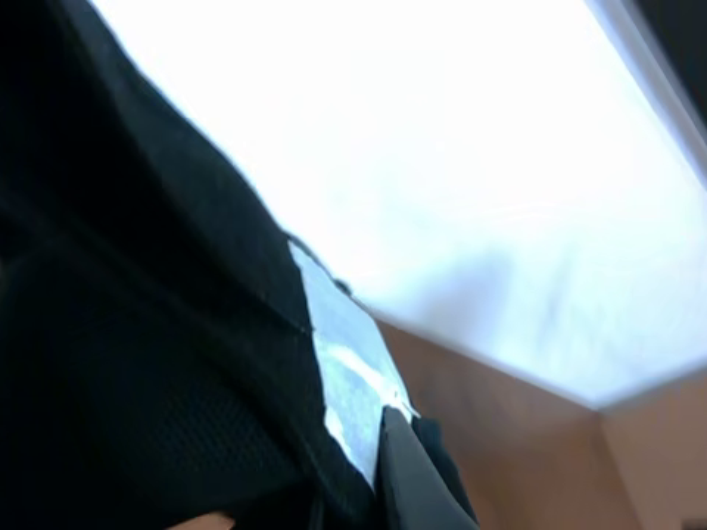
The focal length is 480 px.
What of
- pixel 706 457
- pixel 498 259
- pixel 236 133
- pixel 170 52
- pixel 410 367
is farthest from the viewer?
pixel 706 457

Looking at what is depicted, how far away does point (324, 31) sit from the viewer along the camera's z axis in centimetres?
32.1

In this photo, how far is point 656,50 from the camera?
0.380 meters

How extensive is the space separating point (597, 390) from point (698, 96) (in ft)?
2.126

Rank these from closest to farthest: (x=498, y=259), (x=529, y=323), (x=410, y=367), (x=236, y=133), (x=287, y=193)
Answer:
1. (x=236, y=133)
2. (x=287, y=193)
3. (x=498, y=259)
4. (x=410, y=367)
5. (x=529, y=323)

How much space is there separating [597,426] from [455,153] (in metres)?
0.770

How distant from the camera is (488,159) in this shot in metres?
0.425

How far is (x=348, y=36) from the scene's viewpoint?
1.067ft

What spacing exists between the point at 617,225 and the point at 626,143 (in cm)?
11.9

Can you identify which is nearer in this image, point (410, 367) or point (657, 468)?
point (410, 367)

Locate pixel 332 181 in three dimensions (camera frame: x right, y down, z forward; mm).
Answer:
(-19, -74, 424)

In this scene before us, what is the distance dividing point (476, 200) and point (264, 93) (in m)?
0.225

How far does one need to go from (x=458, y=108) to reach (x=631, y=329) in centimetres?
52.8

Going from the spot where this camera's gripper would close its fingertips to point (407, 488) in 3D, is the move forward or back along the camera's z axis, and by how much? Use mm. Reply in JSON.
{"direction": "back", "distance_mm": 30}

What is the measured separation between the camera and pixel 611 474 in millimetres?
859

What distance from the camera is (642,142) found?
43.1cm

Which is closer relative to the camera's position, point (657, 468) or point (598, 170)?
point (598, 170)

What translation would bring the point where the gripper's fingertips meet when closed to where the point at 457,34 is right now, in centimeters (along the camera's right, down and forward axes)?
(7.3, -19.5, 23.8)

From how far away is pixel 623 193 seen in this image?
1.575ft

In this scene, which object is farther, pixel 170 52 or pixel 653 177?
pixel 653 177

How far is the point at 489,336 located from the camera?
68.2cm

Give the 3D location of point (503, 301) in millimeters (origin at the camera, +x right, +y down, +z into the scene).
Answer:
(191, 46, 610)

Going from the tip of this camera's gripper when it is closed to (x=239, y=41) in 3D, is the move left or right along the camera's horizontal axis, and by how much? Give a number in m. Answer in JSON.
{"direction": "left", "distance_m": 0.076}

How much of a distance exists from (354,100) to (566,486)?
0.654m

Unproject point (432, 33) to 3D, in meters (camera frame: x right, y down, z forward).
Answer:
(0.055, -0.161, 0.330)

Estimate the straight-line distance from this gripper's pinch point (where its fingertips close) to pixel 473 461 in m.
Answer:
0.537

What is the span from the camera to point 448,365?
2.138 ft
